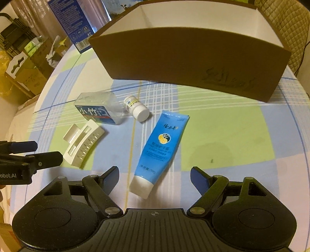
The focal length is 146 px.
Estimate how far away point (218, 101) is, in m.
0.229
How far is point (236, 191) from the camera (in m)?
0.076
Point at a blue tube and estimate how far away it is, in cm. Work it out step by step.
Position in the image: (159, 151)
Edges: (144, 145), (171, 160)
Span in the image = √((171 - 144)² + (160 - 145)²) = 31 px
Real span ≈ 4.4 cm
Distance from the camera = focal length × real span / span in the image = 146 × 4.4 / 31 = 20.7 cm
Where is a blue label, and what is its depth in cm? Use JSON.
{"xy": [98, 111], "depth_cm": 22.9}
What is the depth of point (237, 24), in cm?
26.4
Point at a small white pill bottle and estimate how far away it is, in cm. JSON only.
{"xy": [136, 108], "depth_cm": 23.0}
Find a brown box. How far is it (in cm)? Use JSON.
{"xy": [193, 57], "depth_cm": 19.3}
